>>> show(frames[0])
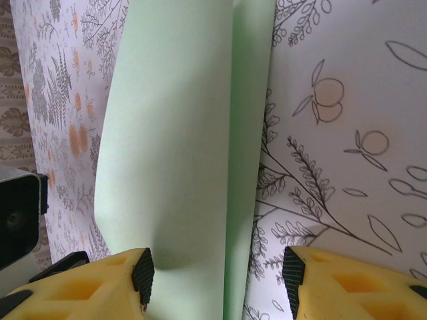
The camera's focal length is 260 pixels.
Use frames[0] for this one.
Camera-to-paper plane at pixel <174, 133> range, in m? 0.081 m
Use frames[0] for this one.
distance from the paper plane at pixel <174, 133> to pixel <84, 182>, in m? 0.265 m
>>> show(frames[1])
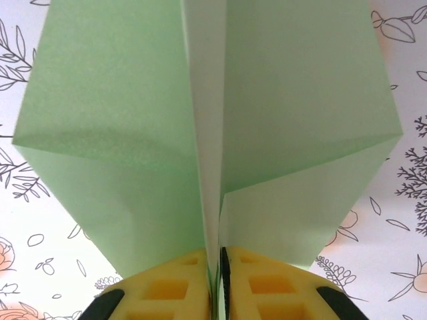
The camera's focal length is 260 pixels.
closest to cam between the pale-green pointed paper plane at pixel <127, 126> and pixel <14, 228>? the pale-green pointed paper plane at pixel <127, 126>
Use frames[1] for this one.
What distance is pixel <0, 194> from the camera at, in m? 0.102 m
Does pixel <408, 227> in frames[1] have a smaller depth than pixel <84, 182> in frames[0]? yes
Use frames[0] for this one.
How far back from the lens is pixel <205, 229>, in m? 0.087 m
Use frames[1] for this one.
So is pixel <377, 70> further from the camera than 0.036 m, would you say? yes
